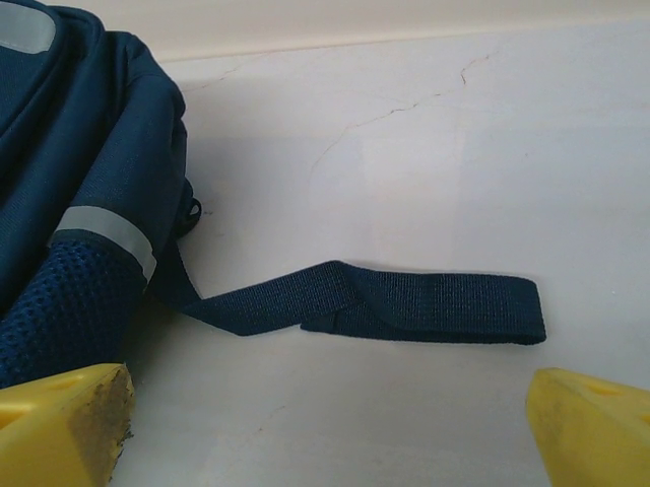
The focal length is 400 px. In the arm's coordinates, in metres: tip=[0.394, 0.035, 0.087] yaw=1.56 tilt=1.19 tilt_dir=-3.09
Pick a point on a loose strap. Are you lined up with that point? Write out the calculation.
Loose strap: pixel (406, 305)
Going straight down, the gripper lands at: (356, 463)
Gap right in the image ≈ 0.026 m
Gap up in the image ≈ 0.058 m
Image right, in the arm's axes = (cos(yaw), sin(yaw)) = (cos(1.56), sin(1.56)) = (0.011, 1.000)
Image up, in the arm's axes = (-sin(yaw), cos(yaw)) = (-1.000, 0.011)
Move = gap right × image right + gap up × image up = 0.026 × (0.011, 1.000) + 0.058 × (-1.000, 0.011) = (-0.058, 0.027) m
Goal = tip + move = (0.394, 0.035) + (-0.058, 0.027) = (0.336, 0.062) m
Length of the move = √((-0.058)² + 0.027²) = 0.064 m
Lined up (within 0.02 m)? 0.064 ≥ 0.02, so no
